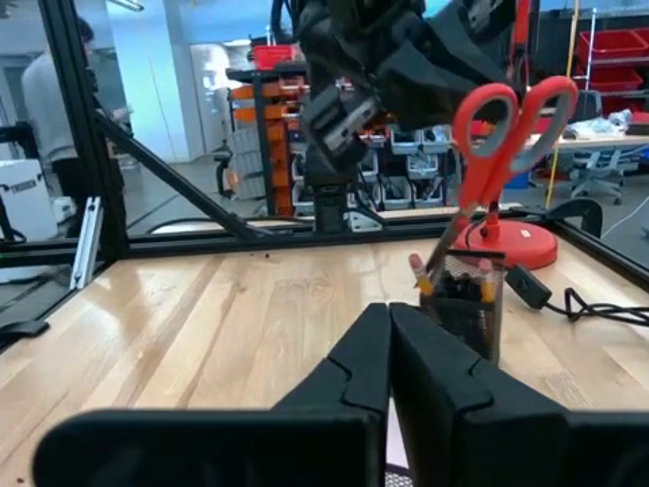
Operator: Could you check if point (54, 359) is closer to the camera than 60 cm? Write 1 for yes and 0 for no.
Robot: 1
Operator: What depth would a depth sensor at the camera report for point (313, 291), in centimetres? Tell me briefly.
Robot: Close to 56.7 cm.
Operator: For this image, determine the depth of point (601, 137). (Unit: centimetres) Tell me briefly.
Robot: Estimated at 218.4 cm.
